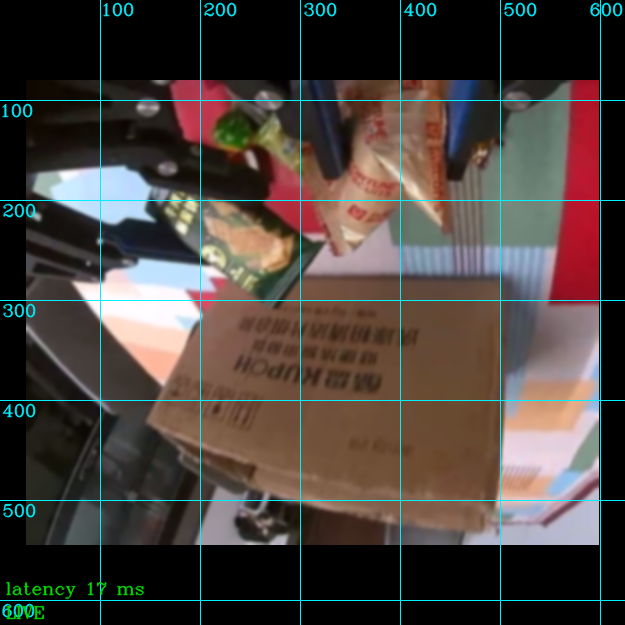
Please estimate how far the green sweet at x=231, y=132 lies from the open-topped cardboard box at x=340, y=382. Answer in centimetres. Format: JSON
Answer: {"answer_cm": 15.7}
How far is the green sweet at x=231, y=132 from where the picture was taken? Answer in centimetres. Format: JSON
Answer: {"answer_cm": 19.3}
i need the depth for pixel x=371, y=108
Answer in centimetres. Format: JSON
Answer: {"answer_cm": 10.1}
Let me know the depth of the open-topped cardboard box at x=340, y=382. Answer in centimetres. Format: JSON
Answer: {"answer_cm": 21.3}
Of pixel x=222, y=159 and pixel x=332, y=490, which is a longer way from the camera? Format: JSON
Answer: {"answer": "pixel x=332, y=490"}
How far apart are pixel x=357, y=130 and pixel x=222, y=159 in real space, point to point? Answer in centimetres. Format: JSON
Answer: {"answer_cm": 5.6}
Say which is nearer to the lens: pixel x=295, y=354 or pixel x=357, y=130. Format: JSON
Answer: {"answer": "pixel x=357, y=130"}
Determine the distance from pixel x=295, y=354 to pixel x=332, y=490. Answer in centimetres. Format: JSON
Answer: {"answer_cm": 15.2}
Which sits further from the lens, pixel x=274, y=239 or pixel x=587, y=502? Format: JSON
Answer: {"answer": "pixel x=587, y=502"}
